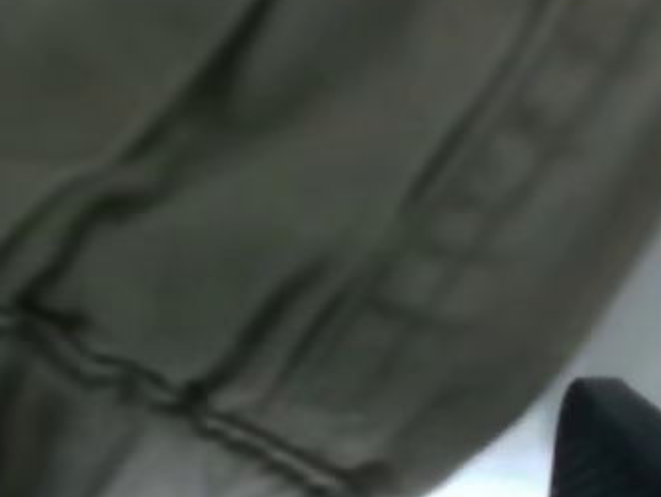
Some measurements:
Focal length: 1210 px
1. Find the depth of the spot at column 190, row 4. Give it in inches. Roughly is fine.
4 inches.
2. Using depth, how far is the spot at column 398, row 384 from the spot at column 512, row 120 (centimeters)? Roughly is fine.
3 centimeters.
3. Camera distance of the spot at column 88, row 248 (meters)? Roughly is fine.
0.12 meters.
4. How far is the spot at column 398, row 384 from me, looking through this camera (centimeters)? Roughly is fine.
12 centimeters.
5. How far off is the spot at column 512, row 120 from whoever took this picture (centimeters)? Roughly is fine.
12 centimeters.
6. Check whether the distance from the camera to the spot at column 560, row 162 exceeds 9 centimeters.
Yes.
